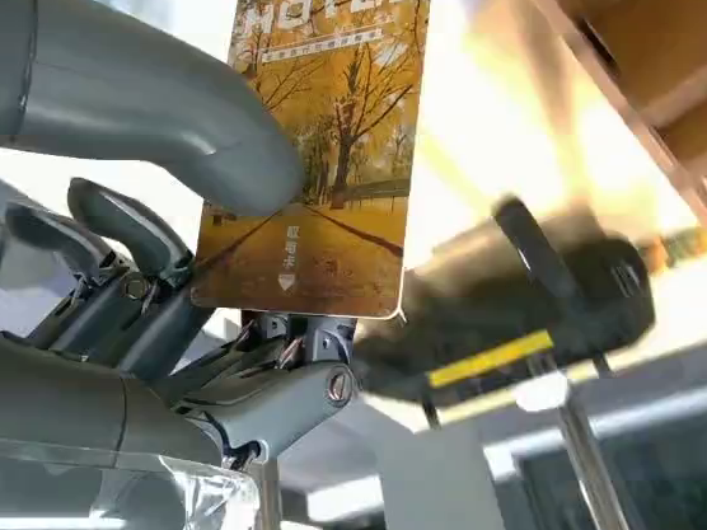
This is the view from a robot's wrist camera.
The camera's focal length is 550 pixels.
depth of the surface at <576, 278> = 304 mm
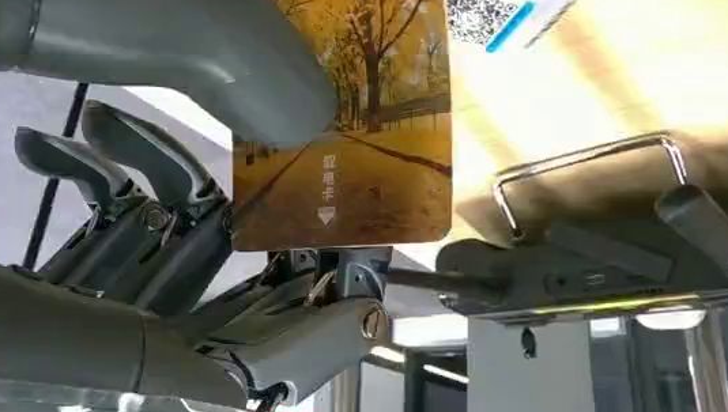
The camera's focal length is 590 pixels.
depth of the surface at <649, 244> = 277 mm
